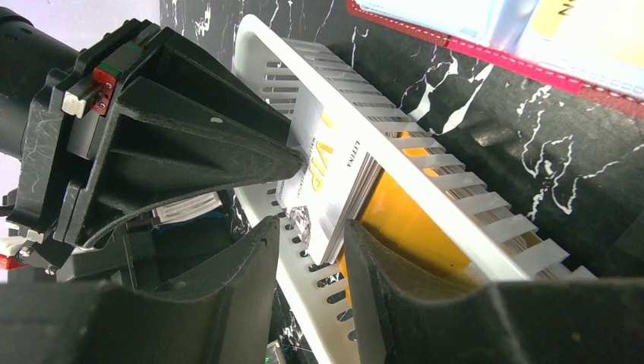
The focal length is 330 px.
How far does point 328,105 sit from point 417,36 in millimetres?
46

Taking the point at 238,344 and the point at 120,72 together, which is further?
the point at 120,72

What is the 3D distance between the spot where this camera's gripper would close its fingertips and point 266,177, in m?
0.032

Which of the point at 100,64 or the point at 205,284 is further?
the point at 100,64

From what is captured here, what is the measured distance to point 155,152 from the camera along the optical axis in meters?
0.140

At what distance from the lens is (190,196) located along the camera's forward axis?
0.160m

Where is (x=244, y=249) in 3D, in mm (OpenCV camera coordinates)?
(-22, 20, 102)

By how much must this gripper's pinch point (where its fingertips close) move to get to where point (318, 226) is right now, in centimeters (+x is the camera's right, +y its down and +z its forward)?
(0.3, 0.3, 1.3)

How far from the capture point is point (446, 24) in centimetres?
10.3

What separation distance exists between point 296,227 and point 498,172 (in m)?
0.106

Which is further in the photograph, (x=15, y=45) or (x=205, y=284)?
(x=15, y=45)

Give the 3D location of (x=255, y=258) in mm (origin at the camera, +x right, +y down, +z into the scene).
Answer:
(-17, 21, 94)

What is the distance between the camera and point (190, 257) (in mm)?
349

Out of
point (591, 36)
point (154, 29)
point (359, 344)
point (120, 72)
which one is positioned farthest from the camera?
point (154, 29)

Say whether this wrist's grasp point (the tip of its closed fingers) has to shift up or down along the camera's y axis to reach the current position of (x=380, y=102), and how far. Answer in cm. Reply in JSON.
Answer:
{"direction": "up", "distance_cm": 5.0}

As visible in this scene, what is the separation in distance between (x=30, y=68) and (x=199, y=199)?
249 millimetres

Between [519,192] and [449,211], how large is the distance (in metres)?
0.043

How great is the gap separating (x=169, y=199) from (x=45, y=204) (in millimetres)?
52

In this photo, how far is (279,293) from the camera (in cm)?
29.1

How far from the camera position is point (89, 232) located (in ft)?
0.536

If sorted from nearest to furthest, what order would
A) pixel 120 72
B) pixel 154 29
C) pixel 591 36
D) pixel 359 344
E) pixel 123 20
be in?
pixel 591 36 < pixel 359 344 < pixel 120 72 < pixel 154 29 < pixel 123 20

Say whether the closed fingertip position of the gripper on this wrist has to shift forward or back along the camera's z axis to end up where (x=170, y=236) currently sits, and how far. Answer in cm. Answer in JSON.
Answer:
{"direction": "forward", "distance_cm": 19.8}

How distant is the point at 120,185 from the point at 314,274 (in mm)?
103

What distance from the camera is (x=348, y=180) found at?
135 mm

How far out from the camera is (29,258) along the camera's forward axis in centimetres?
19.2

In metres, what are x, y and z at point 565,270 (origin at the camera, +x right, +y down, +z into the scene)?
(0.064, 0.022, 0.083)

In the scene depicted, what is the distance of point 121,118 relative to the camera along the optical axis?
0.398 feet
